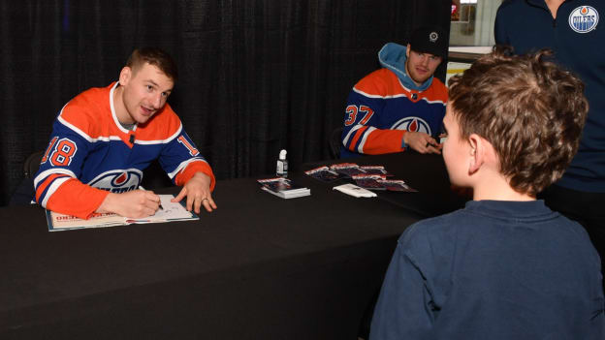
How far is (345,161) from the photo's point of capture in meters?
2.60

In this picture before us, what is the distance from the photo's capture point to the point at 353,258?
1621 millimetres

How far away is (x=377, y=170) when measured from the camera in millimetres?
2455

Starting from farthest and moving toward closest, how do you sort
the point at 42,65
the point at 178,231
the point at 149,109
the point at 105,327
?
the point at 42,65
the point at 149,109
the point at 178,231
the point at 105,327

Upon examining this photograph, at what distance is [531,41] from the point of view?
1.80 meters

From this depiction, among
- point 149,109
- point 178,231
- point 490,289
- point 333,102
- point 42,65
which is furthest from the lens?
point 333,102

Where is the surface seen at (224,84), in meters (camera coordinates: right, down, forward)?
(-0.51, -0.55, 3.41)

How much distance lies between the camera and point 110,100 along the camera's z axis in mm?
2160

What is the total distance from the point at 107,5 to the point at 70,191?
1.60 m

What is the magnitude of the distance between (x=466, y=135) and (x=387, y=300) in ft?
1.15

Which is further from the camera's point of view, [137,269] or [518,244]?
[137,269]

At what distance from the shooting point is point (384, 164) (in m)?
2.59

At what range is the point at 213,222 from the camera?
175cm

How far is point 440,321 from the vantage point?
37.2 inches

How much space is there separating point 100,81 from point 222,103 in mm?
768

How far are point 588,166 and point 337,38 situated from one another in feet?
8.15

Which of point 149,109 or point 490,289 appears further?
point 149,109

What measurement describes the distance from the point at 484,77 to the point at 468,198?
1.22 meters

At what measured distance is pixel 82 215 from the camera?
171 cm

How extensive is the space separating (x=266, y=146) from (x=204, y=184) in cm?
174

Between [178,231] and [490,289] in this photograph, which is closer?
[490,289]

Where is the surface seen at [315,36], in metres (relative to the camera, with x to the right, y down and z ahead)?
(0.09, -0.96, 3.78)

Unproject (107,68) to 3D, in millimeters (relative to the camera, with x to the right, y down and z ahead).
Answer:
(-1117, -582, 3002)
